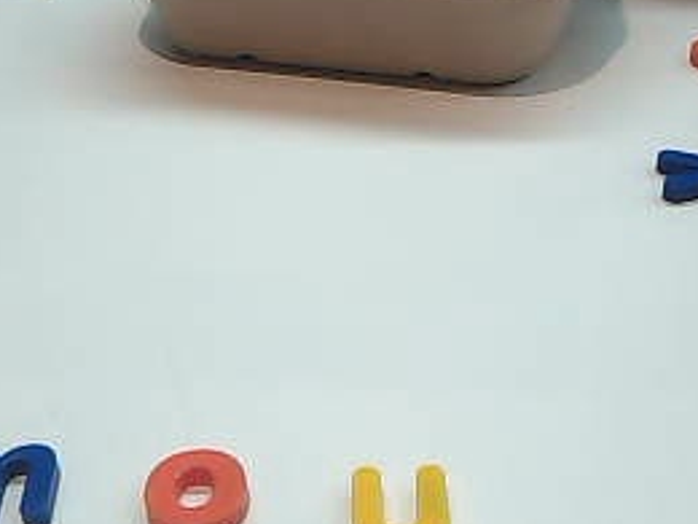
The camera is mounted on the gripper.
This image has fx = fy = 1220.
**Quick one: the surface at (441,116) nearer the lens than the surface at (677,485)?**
No

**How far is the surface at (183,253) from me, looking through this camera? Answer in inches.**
14.5 inches

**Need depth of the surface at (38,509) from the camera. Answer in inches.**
11.1 inches

